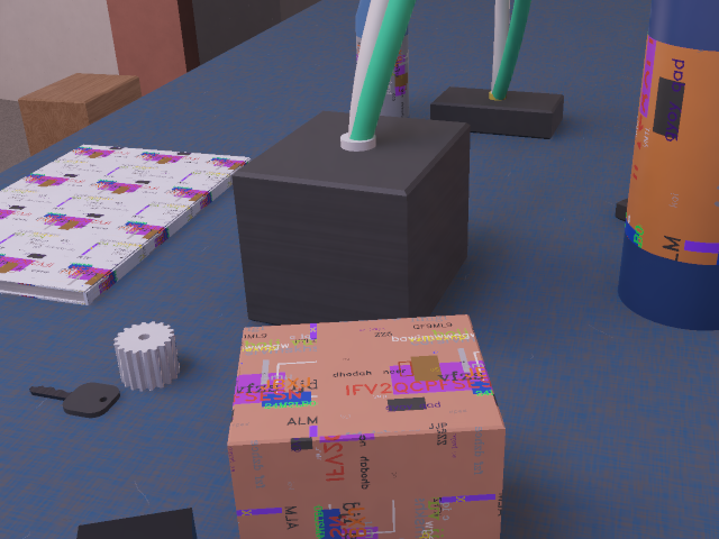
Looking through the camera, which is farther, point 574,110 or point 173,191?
point 574,110

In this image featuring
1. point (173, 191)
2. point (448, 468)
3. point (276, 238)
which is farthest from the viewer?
point (173, 191)

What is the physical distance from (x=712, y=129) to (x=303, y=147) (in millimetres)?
212

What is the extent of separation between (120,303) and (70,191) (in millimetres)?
181

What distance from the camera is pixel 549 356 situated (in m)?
0.44

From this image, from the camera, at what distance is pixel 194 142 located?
77.4 cm

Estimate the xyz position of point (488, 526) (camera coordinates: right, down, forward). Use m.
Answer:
(0.043, 0.085, 0.280)

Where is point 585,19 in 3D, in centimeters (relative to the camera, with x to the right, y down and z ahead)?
(32.0, -35.3, 119.0)

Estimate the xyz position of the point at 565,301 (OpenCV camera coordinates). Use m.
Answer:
(0.120, 0.019, 0.490)

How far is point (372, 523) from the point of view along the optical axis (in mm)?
277

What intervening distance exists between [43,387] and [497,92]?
1.600 ft

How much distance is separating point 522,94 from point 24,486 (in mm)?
568

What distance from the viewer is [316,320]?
0.46m

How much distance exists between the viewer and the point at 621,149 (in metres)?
0.71

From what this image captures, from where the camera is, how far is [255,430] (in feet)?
0.87

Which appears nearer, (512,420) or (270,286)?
(512,420)

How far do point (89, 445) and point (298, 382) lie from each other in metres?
0.15

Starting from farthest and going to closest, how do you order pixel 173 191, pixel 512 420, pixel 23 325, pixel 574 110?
1. pixel 574 110
2. pixel 173 191
3. pixel 23 325
4. pixel 512 420

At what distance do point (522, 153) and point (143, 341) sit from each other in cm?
40.5

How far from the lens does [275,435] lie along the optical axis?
262mm

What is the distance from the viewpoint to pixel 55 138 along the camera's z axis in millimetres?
1868

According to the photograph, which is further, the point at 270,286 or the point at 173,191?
the point at 173,191

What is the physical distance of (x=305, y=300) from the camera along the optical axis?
0.46 m
